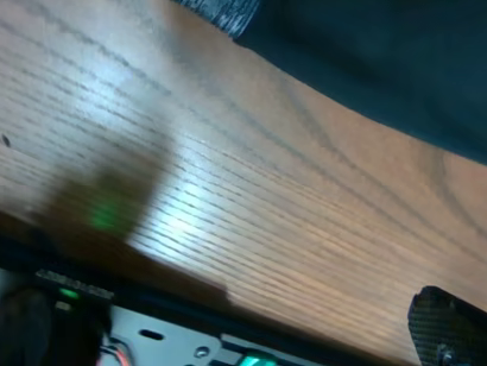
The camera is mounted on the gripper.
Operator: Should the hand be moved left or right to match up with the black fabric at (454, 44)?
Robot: Right.
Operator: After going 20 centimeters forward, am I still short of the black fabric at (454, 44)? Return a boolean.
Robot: False
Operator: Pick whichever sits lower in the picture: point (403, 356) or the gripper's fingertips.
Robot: Point (403, 356).
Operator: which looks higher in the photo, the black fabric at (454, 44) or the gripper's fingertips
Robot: The black fabric at (454, 44).
